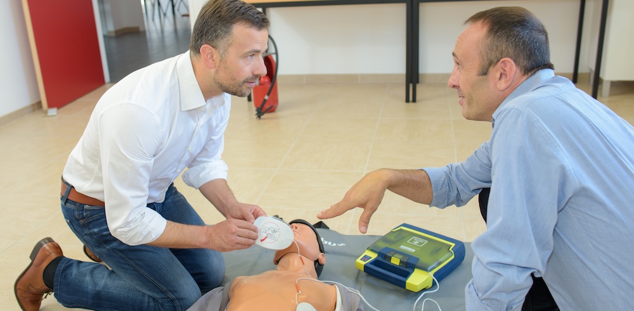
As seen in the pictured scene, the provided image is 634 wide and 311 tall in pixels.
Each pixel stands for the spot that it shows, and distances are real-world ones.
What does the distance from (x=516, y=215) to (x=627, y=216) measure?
23 centimetres

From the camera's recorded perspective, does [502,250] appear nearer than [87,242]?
Yes

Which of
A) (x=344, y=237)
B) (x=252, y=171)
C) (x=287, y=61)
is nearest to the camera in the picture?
(x=344, y=237)

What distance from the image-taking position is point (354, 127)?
12.4 feet

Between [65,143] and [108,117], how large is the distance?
7.86 ft

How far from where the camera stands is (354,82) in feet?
16.4

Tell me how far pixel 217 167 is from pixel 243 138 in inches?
64.9

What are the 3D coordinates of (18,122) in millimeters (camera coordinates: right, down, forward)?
(-2107, -232, 4133)

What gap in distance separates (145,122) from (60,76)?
3.35m

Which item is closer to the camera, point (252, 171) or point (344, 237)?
point (344, 237)

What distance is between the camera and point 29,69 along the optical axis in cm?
436

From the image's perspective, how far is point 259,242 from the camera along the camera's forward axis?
1.80m

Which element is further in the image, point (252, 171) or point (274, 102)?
point (274, 102)

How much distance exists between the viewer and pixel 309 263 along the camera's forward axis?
1903mm

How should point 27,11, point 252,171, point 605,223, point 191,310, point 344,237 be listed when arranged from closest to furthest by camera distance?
point 605,223
point 191,310
point 344,237
point 252,171
point 27,11

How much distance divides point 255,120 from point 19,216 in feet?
5.76

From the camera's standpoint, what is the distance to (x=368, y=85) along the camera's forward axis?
4.92 metres

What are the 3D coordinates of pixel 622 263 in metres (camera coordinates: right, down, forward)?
(0.62, 0.22, 1.18)

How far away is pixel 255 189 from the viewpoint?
114 inches

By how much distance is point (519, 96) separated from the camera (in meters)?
1.25

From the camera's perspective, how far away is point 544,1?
14.5 feet

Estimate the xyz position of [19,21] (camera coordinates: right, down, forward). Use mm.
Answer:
(-2149, -972, 4242)

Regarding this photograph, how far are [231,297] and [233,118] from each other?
251cm
